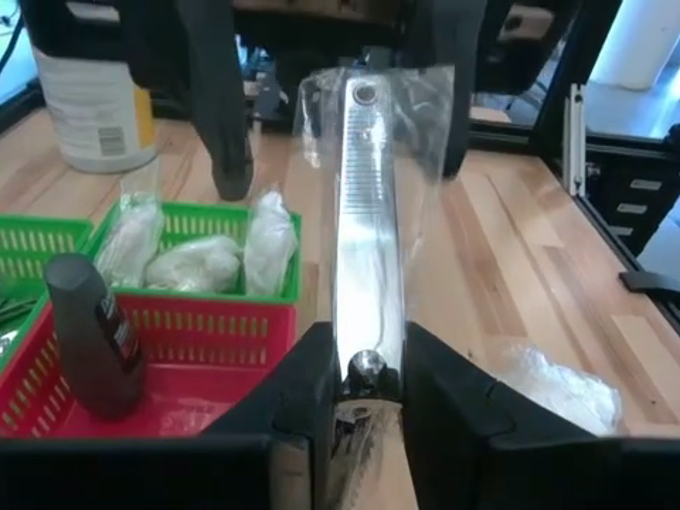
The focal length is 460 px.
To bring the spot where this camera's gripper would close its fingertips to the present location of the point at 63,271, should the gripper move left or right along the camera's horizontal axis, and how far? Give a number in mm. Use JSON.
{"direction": "left", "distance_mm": 143}

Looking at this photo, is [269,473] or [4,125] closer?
[269,473]

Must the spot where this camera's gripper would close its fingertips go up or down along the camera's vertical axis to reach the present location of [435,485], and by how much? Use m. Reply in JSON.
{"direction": "down", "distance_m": 0.017}

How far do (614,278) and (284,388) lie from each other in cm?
48.7

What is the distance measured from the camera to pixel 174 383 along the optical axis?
1.002 ft

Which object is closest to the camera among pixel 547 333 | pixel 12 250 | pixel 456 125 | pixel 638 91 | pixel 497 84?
pixel 456 125

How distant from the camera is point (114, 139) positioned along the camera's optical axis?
488mm

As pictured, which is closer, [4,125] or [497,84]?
[497,84]

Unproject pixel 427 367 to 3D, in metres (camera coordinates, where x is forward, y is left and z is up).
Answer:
(0.080, -0.015, -0.020)

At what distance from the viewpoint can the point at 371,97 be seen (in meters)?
0.114

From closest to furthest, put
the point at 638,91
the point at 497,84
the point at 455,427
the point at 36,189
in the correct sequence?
the point at 455,427, the point at 497,84, the point at 36,189, the point at 638,91

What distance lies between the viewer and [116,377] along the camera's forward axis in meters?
0.250

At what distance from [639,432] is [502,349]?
0.343 ft

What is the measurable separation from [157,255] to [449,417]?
0.324 metres

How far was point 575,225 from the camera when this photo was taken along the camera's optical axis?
0.540 metres

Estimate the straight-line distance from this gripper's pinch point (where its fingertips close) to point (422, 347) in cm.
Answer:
2.2

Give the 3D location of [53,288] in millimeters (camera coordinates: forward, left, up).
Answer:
(213, 137, -16)

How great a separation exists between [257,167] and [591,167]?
0.491 meters

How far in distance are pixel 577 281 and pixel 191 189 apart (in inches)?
16.21

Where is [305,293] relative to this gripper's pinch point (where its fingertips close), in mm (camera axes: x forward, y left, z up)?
(284, 37, -13)

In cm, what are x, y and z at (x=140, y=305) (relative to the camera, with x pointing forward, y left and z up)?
(29.2, 12.9, -3.3)

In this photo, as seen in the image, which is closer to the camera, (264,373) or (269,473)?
(269,473)

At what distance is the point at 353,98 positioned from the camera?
0.114m

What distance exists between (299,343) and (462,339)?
12.05 inches

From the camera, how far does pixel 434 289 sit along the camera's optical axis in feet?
1.371

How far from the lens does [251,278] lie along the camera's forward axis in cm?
32.0

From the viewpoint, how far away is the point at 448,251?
46.8 centimetres
